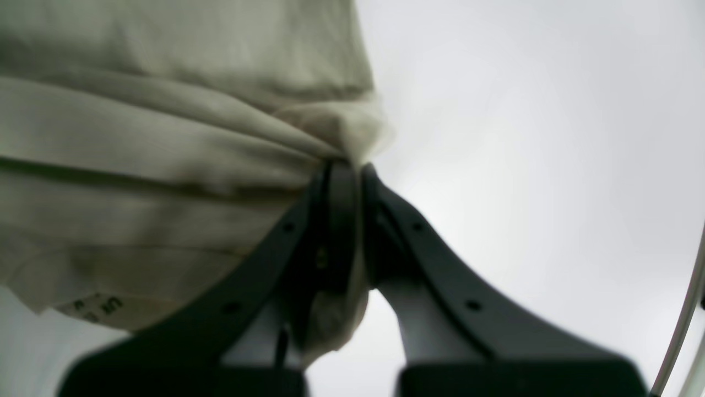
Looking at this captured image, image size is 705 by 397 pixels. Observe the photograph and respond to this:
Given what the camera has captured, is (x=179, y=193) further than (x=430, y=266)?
Yes

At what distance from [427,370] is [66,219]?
150mm

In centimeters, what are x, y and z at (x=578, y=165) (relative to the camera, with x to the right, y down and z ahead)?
(19.3, -2.9, 25.7)

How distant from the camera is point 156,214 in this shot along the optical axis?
12.9 cm

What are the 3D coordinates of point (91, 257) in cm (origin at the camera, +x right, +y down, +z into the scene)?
(-10.9, 2.4, 12.4)

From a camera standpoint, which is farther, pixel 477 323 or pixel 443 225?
pixel 443 225

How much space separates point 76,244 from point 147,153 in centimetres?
4.7

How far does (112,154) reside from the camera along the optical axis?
0.122 metres

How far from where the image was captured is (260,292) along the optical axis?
6.3cm

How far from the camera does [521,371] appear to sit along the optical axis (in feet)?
0.127

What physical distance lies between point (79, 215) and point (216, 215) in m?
0.052

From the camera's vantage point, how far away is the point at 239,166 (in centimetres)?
13.1

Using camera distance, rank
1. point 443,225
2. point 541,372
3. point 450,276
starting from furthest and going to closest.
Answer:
point 443,225 > point 450,276 > point 541,372

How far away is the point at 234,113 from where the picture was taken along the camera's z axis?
0.130 metres

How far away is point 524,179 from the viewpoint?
0.238 meters

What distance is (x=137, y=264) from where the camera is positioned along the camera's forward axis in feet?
0.424

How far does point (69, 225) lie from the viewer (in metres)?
0.121

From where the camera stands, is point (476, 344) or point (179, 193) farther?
point (179, 193)

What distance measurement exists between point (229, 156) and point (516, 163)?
0.208 meters

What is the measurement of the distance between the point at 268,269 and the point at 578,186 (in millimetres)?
286

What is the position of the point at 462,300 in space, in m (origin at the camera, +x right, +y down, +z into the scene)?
(0.022, 0.020, 0.060)

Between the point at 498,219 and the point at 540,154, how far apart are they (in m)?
0.064

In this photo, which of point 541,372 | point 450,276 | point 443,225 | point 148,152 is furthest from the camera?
point 443,225
